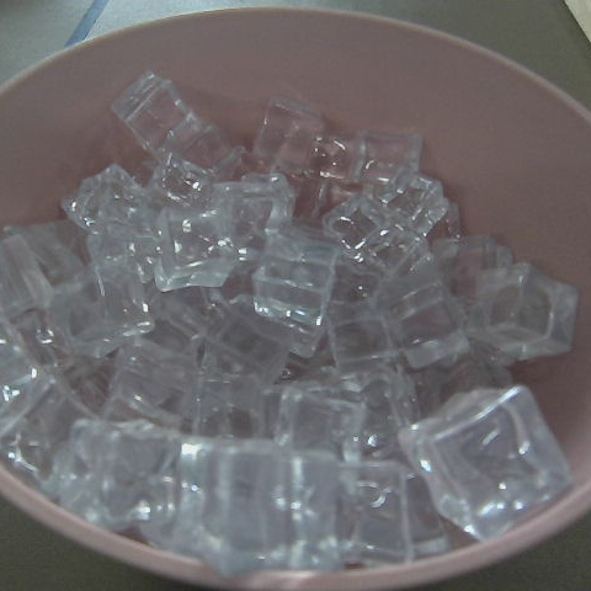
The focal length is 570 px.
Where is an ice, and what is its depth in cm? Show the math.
Position in the image: (521, 314)
Endpoints: (515, 358), (530, 265)
Apparent span = √((530 - 515)² + (358 - 265)²) = 94 px
Actual span ≈ 2.9 cm
Distance from the camera = focal length × actual span / apparent span = 570 × 2.9 / 94 = 17.6 cm
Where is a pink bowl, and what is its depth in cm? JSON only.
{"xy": [541, 179], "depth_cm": 19.1}
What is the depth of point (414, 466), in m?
0.124
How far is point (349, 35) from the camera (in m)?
0.217
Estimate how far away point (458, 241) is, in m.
0.205
